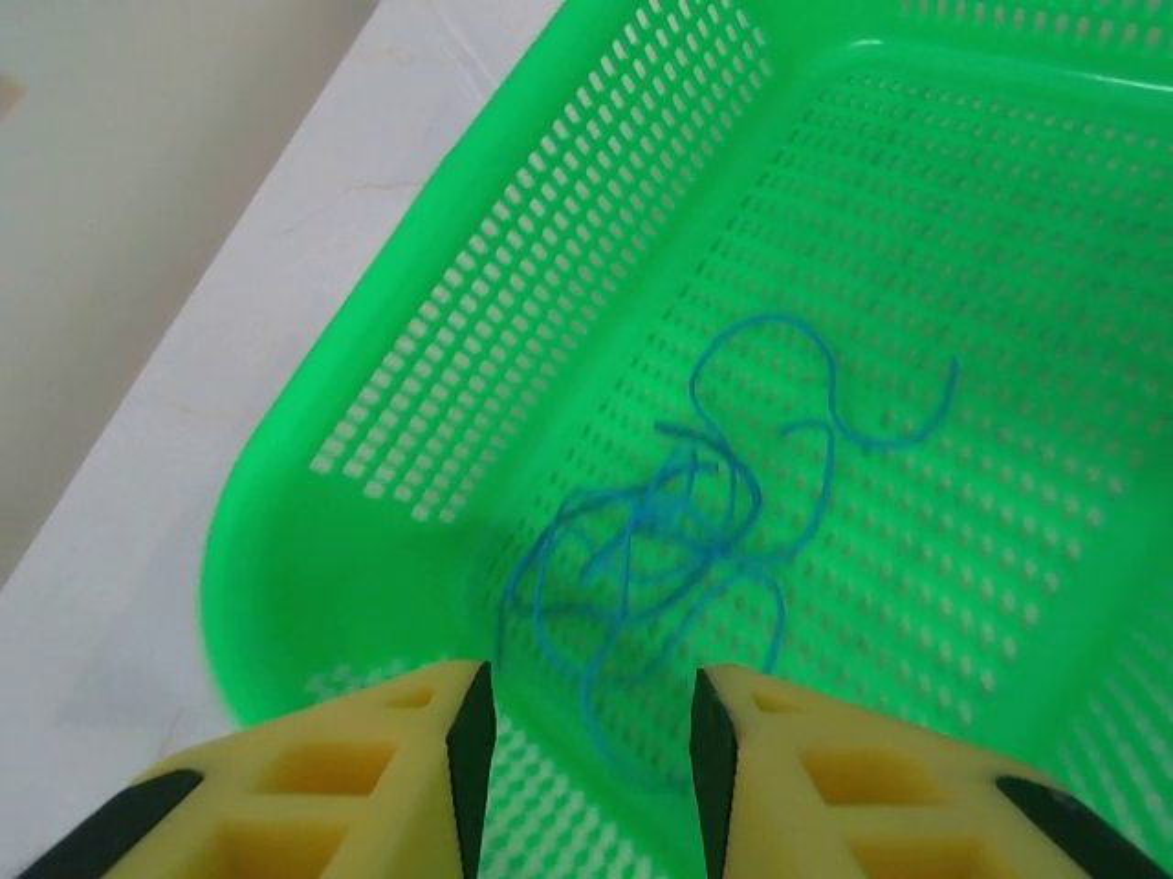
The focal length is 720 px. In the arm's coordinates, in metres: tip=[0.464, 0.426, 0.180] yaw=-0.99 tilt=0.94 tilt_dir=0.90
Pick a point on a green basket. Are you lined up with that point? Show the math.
Green basket: pixel (274, 478)
Going straight down, the gripper lands at: (790, 728)
Offset right in the picture: about -0.144 m
Offset up in the picture: about 0.074 m
Picture right, in the arm's axes = (cos(yaw), sin(yaw)) = (cos(-0.99), sin(-0.99)) = (0.549, -0.836)
Picture up, in the arm's axes = (-sin(yaw), cos(yaw)) = (0.836, 0.549)
Move = offset right * picture right + offset up * picture up = -0.144 * (0.549, -0.836) + 0.074 * (0.836, 0.549) = (-0.017, 0.161) m
Target = tip + move = (0.464, 0.426) + (-0.017, 0.161) = (0.447, 0.587) m
Distance to move = sqrt((-0.017)^2 + 0.161^2) = 0.162 m
Lined up (within 0.02 m)? 0.162 >= 0.02, so no
